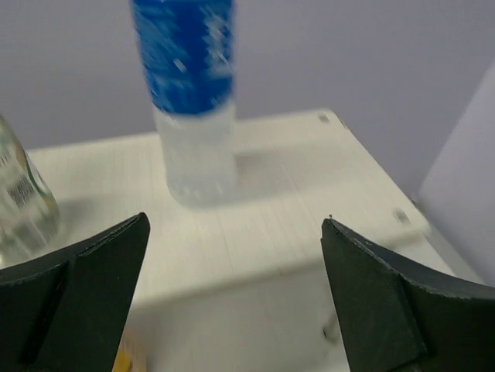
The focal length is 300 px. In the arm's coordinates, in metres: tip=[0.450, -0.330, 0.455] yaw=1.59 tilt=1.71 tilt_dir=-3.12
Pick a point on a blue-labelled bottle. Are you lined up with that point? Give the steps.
Blue-labelled bottle: pixel (184, 35)
Spot straight below the gripper: (232, 306)
Gap right in the image ≈ -0.032 m
Gap up in the image ≈ 0.081 m
Image right, in the arm's axes = (cos(yaw), sin(yaw)) = (cos(1.59), sin(1.59)) = (-0.019, 1.000)
Image up, in the arm's axes = (-sin(yaw), cos(yaw)) = (-1.000, -0.019)
Move = gap right * image right + gap up * image up = -0.032 * (-0.019, 1.000) + 0.081 * (-1.000, -0.019) = (-0.080, -0.034) m
New position = tip + move = (0.450, -0.330) + (-0.080, -0.034) = (0.370, -0.364) m
Distance to move = sqrt((-0.080)^2 + (-0.034)^2) = 0.087 m
Lined up (within 0.02 m)? 0.087 >= 0.02, so no
